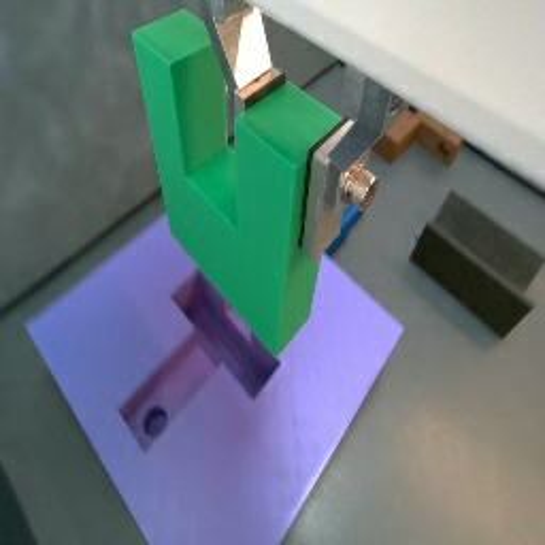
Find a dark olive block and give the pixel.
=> (480,267)
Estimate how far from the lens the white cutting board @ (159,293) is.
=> I can't find the white cutting board in this picture.
